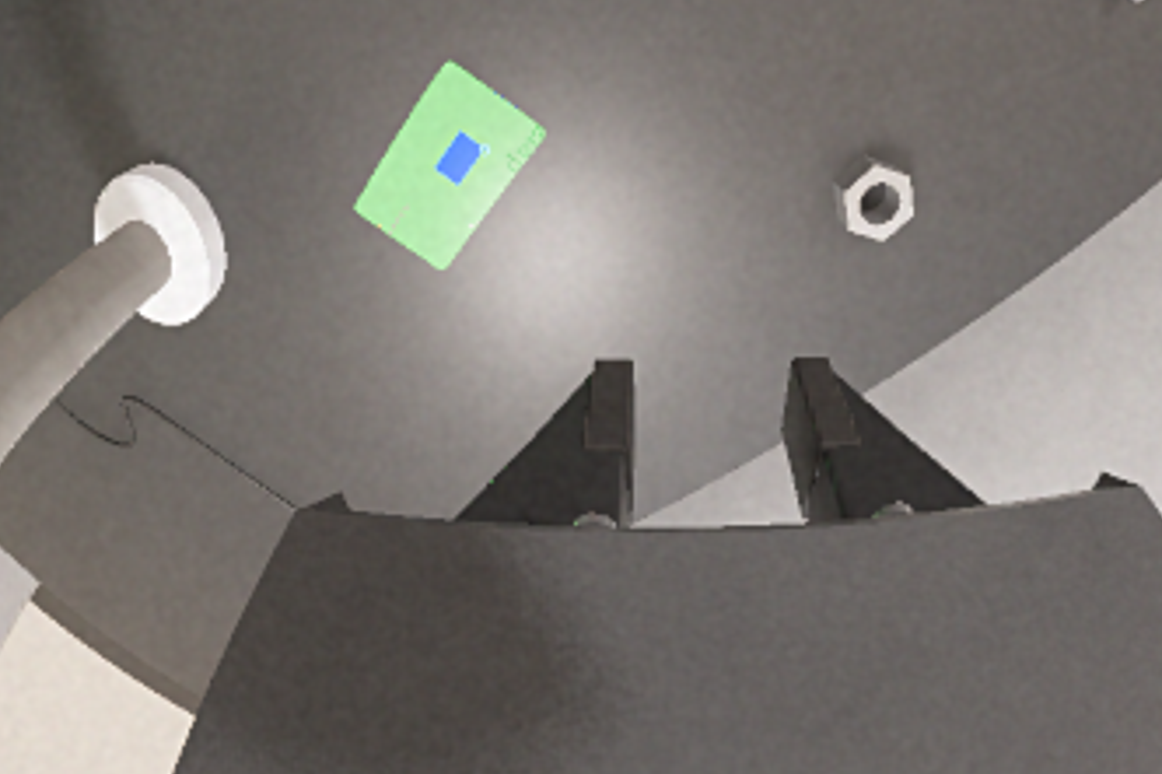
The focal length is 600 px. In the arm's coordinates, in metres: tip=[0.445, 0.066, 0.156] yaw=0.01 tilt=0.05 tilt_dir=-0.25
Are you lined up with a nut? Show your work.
Nut: at (883, 211)
Where the gripper would land: (661, 156)
Offset right in the picture ~ 0.104 m
Offset up in the picture ~ -0.023 m
Picture right, in the arm's axes = (cos(yaw), sin(yaw)) = (cos(0.01), sin(0.01)) = (1.000, 0.010)
Picture up, in the arm's axes = (-sin(yaw), cos(yaw)) = (-0.010, 1.000)
Move = offset right * picture right + offset up * picture up = 0.104 * (1.000, 0.010) + (-0.023) * (-0.010, 1.000) = (0.104, -0.022) m
New position = tip + move = (0.445, 0.066) + (0.104, -0.022) = (0.549, 0.044) m
Length of the move = sqrt(0.104**2 + (-0.022)**2) = 0.106 m
Lined up (within 0.02 m)? 0.106 >= 0.02, so no
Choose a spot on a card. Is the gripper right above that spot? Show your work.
Card: at (449, 166)
Where the gripper would land: (661, 156)
Offset right in the picture ~ -0.094 m
Offset up in the picture ~ 0.000 m
Picture right, in the arm's axes = (cos(yaw), sin(yaw)) = (cos(0.01), sin(0.01)) = (1.000, 0.010)
Picture up, in the arm's axes = (-sin(yaw), cos(yaw)) = (-0.010, 1.000)
Move = offset right * picture right + offset up * picture up = -0.094 * (1.000, 0.010) + 0.000 * (-0.010, 1.000) = (-0.094, -0.001) m
New position = tip + move = (0.445, 0.066) + (-0.094, -0.001) = (0.351, 0.065) m
Length of the move = sqrt((-0.094)**2 + (-0.001)**2) = 0.094 m
Lined up (within 0.02 m)? 0.094 >= 0.02, so no
